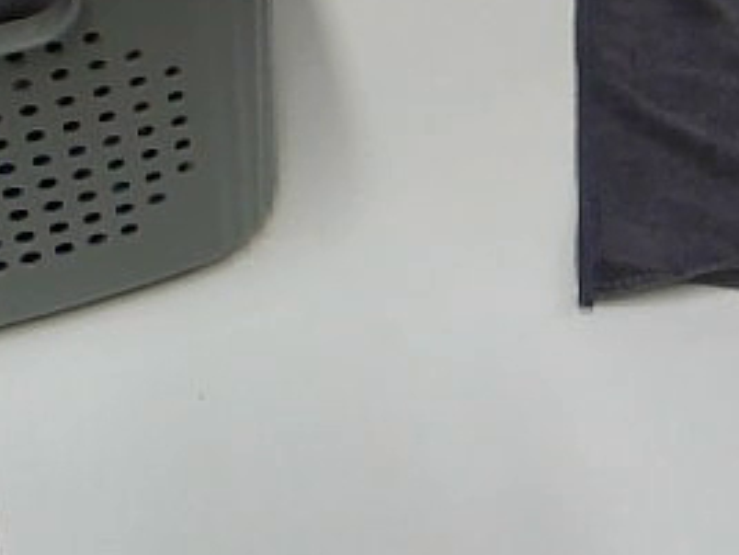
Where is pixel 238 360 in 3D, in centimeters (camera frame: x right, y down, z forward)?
(-4.3, 2.7, 44.8)

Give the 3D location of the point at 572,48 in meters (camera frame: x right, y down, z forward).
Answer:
(0.082, -0.093, 0.547)

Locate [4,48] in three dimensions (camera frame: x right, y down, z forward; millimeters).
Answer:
(-95, -60, 354)

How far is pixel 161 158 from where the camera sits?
1.363ft

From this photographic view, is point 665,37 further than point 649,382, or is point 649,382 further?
point 665,37

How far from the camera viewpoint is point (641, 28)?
55.3 centimetres

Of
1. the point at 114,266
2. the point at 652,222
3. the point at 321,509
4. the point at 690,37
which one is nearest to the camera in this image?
the point at 321,509

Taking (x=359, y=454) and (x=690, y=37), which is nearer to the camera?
(x=359, y=454)

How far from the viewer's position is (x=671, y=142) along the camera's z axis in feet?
1.67

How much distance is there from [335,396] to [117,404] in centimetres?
6.9

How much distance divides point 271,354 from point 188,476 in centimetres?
5.1

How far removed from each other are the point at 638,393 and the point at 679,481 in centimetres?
3.3

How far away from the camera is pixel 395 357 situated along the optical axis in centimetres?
44.8

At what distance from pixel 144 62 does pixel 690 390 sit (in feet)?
0.66

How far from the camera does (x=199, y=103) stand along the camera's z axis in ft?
1.33

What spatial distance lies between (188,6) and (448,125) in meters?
0.17

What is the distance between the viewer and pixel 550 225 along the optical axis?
19.13 inches

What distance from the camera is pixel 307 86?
20.94 inches

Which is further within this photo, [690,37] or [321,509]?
[690,37]

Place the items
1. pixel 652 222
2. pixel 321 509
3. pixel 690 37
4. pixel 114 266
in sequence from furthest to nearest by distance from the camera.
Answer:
pixel 690 37 > pixel 652 222 > pixel 114 266 > pixel 321 509

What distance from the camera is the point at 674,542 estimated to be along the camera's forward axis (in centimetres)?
40.6

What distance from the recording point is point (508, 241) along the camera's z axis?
0.48 m

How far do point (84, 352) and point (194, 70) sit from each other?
0.359ft
